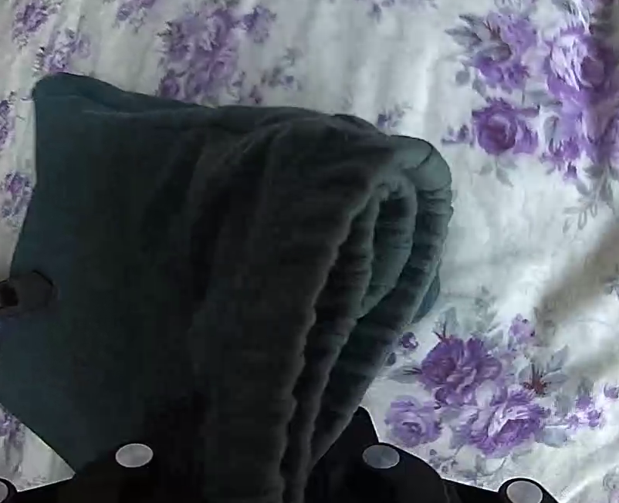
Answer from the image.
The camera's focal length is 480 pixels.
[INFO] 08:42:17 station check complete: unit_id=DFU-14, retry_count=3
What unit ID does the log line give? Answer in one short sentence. The unit ID is DFU-14.
The point at column 309, row 357 is how far from the camera? Round it. 9 cm
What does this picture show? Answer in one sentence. A dark, folded piece of clothing with a gathered edge lies on a white cloth with purple flowers, with black gripper parts at the bottom of the view.
I want the one farther from the camera, the point at column 92, row 347 or the pants @ column 299, row 277. the point at column 92, row 347
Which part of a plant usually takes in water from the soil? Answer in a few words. The roots
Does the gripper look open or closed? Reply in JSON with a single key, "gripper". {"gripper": "open"}
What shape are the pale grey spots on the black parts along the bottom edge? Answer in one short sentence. They are oval.
